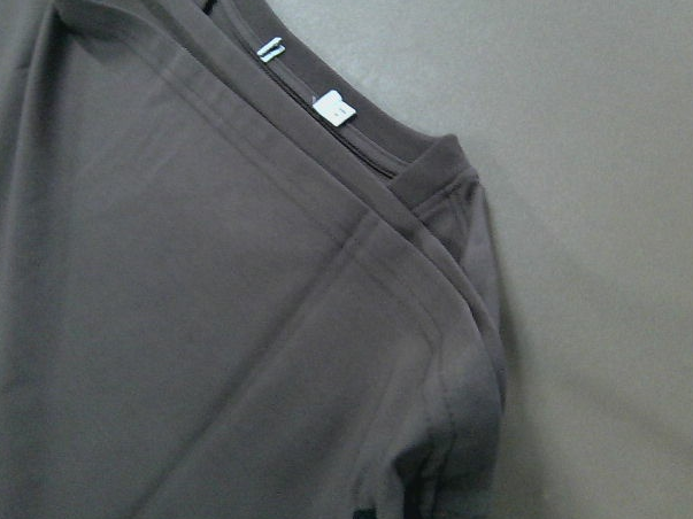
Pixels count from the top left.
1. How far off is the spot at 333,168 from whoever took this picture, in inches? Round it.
Roughly 10 in from the viewpoint.
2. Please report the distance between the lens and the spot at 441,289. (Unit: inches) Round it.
Roughly 8 in from the viewpoint.
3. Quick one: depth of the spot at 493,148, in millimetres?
I'd say 224 mm.
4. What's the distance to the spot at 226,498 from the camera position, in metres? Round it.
Roughly 0.22 m from the viewpoint.
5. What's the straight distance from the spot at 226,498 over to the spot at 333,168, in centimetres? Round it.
Estimated: 15 cm.
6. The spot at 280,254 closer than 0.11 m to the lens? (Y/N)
N
